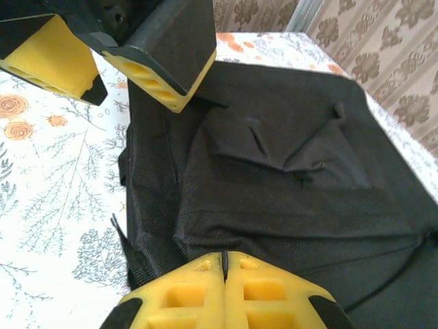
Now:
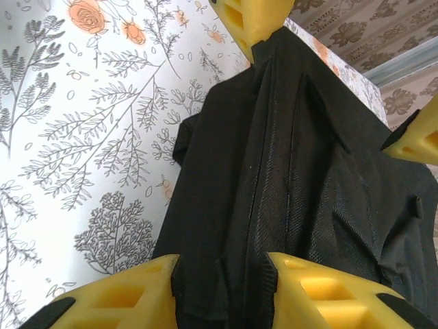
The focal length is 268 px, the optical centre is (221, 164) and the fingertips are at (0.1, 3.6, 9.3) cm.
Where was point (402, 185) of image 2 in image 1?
[315, 100]
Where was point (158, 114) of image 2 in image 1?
[99, 163]
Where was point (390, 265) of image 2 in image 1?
[302, 167]
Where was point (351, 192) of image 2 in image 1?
[227, 134]
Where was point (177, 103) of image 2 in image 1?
[111, 148]
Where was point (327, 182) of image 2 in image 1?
[197, 138]
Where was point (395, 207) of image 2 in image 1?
[307, 120]
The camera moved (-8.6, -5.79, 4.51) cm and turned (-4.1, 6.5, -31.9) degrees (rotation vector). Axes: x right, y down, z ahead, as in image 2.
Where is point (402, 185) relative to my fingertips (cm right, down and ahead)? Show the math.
Match in image 1: (315, 100)
Lens distortion: small
Corrected for the turn = (315, 100) rotated by (4.1, -6.5, 31.9) degrees = (308, 133)
Shift in x = 308 - 402 = -94 px
Pixels from centre = 308 - 221 = 87 px
Depth = (focal length · move right - pixels from centre · move ahead) / shift = (268 · (-8.6) - 87 · 4.51) / (-94) = (-2304.8 - 392.37) / (-94) = -2697.17 / (-94) = 28.7 cm
Right of the camera ≈ 19.8 cm
Down from the camera ≈ 2.3 cm
Offset = (right, down, depth) - fingertips = (19.8, 2.3, 28.7) - (0.1, 3.6, 9.3) = (19.7, -1.3, 19.4) cm
Between the fingers? no
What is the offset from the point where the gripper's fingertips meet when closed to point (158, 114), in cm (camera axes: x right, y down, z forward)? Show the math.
Match in image 1: (99, 163)
Lens distortion: small
Corrected for the turn = (99, 163) rotated by (4.1, -6.5, 31.9) degrees = (86, 66)
Shift in x = 86 - 158 = -72 px
Pixels from centre = 86 - 221 = -135 px
Depth = (focal length · move right - pixels from centre · move ahead) / shift = (268 · (-8.6) - (-135) · 4.51) / (-72) = (-2304.8 - (-608.85)) / (-72) = -1695.95 / (-72) = 23.6 cm
Right of the camera = (x - centre x) · depth / focal length = (158 - 221) · 23.6 / 268 = -5.5 cm
Down from the camera = (y - centre y) · depth / focal length = (114 - 164) · 23.6 / 268 = -4.4 cm
Offset = (right, down, depth) - fingertips = (-5.5, -4.4, 23.6) - (0.1, 3.6, 9.3) = (-5.6, -8.0, 14.3) cm
Between the fingers? no
